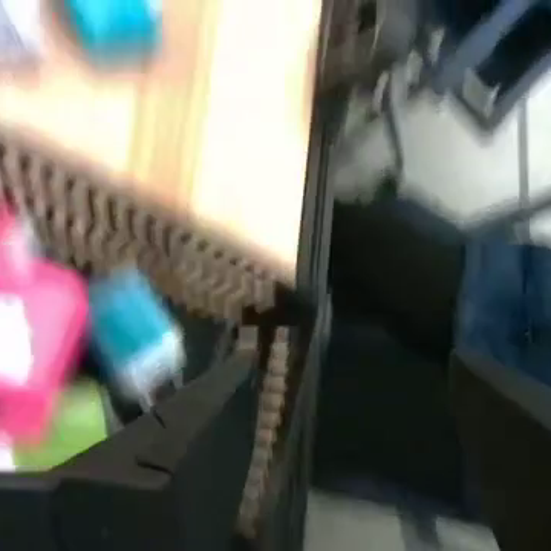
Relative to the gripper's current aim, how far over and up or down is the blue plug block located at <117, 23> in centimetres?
left: 9.4 and up: 8.7
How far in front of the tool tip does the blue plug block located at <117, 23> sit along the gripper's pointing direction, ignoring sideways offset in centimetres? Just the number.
13.7
